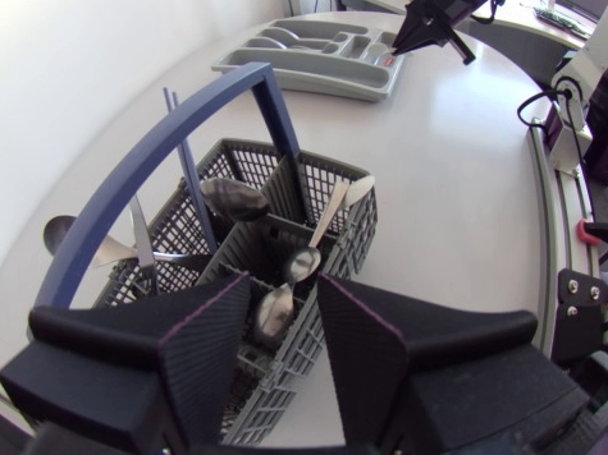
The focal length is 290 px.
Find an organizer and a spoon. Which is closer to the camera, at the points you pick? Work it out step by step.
Organizer: pixel (329, 58), depth ≈ 49.1 cm
Spoon: pixel (236, 200), depth ≈ 16.8 cm
Compare the depths: 16.8 < 49.1
Closer: spoon
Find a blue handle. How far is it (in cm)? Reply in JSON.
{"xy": [252, 77], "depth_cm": 16.2}
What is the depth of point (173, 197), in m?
0.24
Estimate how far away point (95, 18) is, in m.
0.49
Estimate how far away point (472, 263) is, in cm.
26.3
